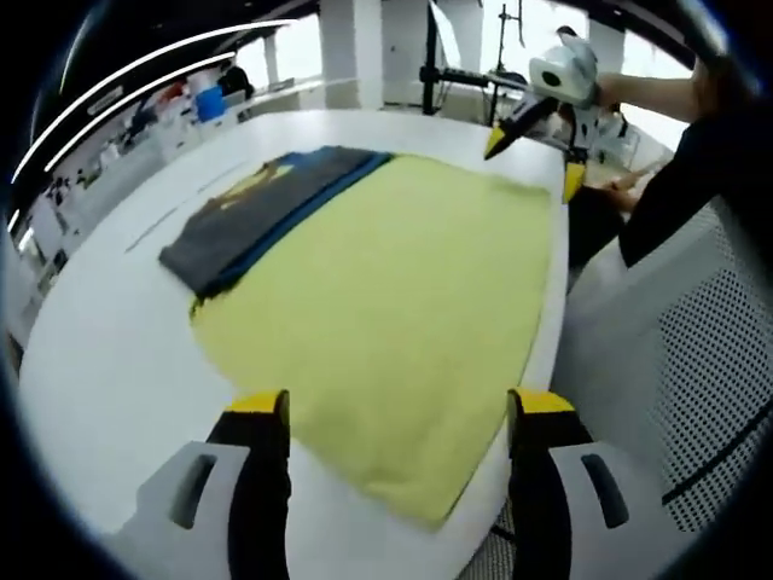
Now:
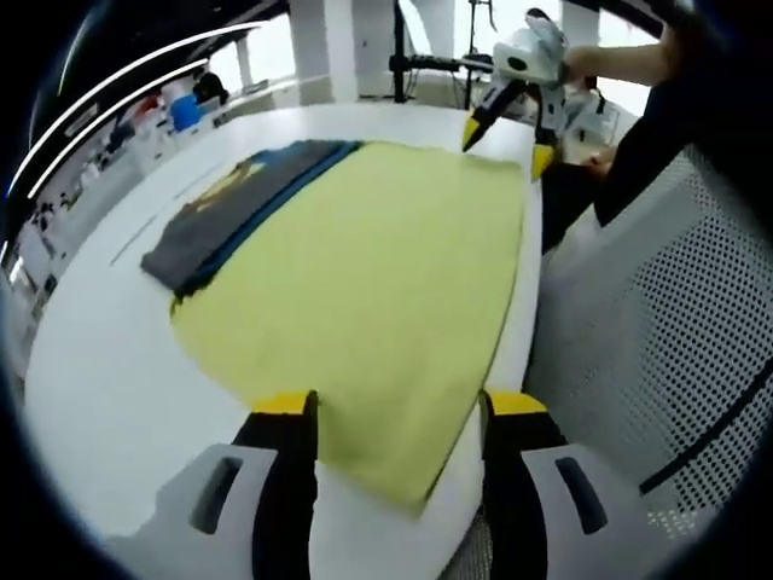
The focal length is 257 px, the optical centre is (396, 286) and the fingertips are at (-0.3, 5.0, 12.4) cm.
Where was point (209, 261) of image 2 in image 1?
[234, 264]
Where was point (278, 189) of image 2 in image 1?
[308, 195]
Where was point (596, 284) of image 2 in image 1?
[617, 322]
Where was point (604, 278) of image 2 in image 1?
[625, 318]
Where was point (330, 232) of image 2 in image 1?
[361, 247]
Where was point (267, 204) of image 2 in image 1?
[296, 211]
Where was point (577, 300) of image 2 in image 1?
[598, 337]
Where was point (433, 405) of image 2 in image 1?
[456, 424]
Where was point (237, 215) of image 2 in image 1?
[264, 218]
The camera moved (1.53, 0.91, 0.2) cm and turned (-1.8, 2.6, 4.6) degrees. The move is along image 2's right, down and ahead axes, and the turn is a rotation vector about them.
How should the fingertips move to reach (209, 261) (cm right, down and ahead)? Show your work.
Same point in image 1: (234, 264)
Lens distortion: too large to triangulate
Depth by eye ≈ 19.6 cm
Right of the camera ≈ -17.8 cm
Down from the camera ≈ -2.3 cm
Offset = (right, down, depth) - fingertips = (-17.8, -2.3, 19.6) - (-0.3, 5.0, 12.4) = (-17.5, -7.3, 7.2) cm
Between the fingers? no
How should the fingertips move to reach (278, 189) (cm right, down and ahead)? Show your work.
Same point in image 1: (308, 195)
Lens distortion: too large to triangulate
Depth by eye ≈ 26.5 cm
Right of the camera ≈ -14.0 cm
Down from the camera ≈ -11.5 cm
Offset = (right, down, depth) - fingertips = (-14.0, -11.5, 26.5) - (-0.3, 5.0, 12.4) = (-13.7, -16.5, 14.1) cm
Between the fingers? no
